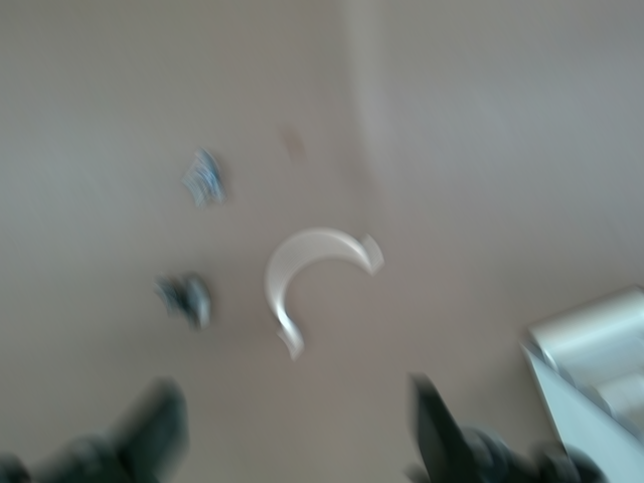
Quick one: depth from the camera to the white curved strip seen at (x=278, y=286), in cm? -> about 57.3 centimeters
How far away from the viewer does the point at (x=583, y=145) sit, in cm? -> about 54.6 centimeters
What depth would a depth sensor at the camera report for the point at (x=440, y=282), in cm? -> about 57.8 centimeters
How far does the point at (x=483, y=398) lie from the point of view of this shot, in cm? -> about 60.3 centimeters
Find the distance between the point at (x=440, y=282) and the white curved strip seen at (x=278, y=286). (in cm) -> about 23.9 centimeters
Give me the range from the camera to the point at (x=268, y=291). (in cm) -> about 58.3 centimeters
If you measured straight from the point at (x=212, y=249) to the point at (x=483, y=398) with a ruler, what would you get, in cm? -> about 47.4 centimeters
